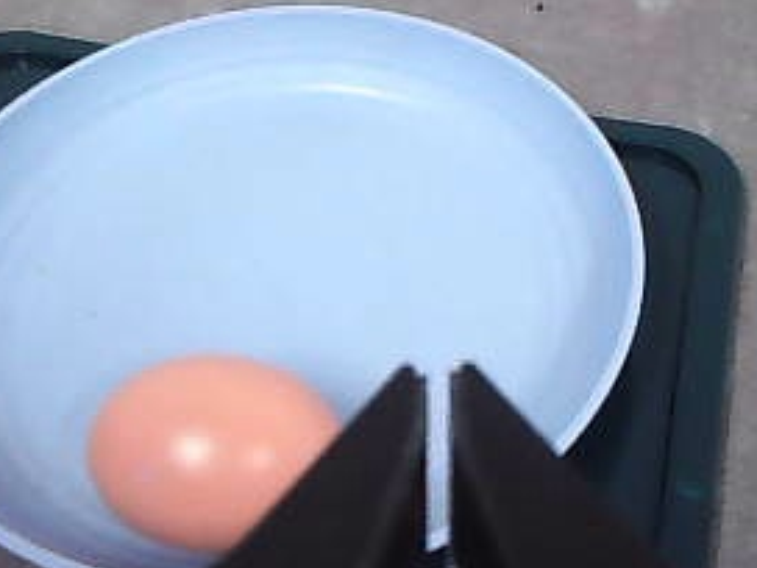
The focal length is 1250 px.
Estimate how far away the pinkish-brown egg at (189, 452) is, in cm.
26.9
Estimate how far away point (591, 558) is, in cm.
8.5
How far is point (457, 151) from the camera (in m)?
0.384
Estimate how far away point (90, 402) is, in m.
0.328
